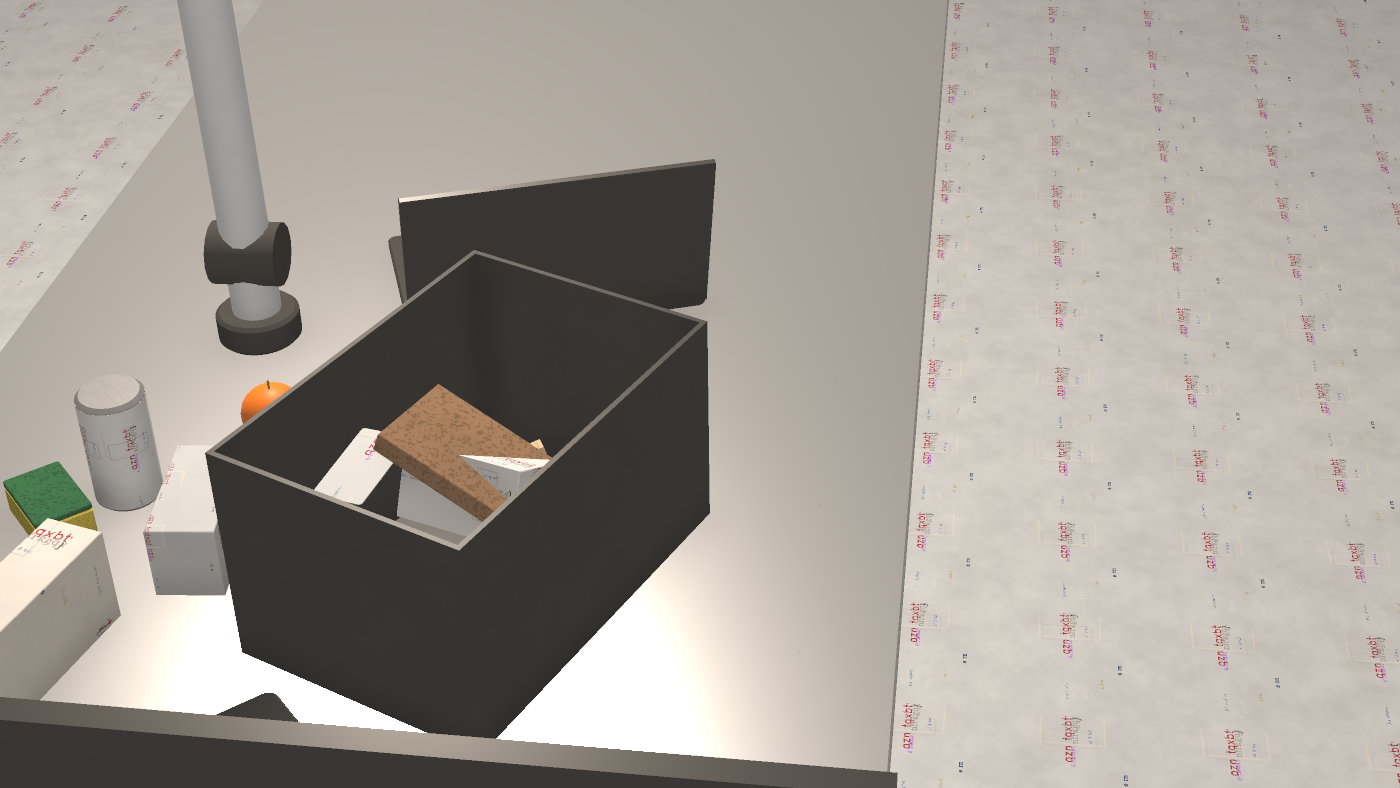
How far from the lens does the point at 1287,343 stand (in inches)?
137.46

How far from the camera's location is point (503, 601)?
1667 millimetres

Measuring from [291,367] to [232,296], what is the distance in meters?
0.10

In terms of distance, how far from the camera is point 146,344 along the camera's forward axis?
223.6 cm

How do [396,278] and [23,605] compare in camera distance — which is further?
[396,278]

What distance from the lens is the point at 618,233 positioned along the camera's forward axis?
85.55 inches

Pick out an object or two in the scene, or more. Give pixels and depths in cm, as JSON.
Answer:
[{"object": "sponge", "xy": [48, 498], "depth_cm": 194.9}]

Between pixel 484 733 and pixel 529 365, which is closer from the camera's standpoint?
pixel 484 733

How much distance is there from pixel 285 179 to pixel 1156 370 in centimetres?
157.5

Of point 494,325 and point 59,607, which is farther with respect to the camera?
point 494,325

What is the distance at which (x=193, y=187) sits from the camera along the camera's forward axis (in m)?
2.53

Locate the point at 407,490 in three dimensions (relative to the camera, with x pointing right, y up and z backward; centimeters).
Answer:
(-25.8, -8.5, -180.1)

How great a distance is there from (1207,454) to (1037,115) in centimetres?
119.0

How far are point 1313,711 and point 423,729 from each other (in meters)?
1.48

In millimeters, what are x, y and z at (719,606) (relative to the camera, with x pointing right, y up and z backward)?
(18, -194, -1861)

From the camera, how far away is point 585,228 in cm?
215.6

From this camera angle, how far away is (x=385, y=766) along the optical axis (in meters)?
1.26

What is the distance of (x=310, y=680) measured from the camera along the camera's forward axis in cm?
178.3
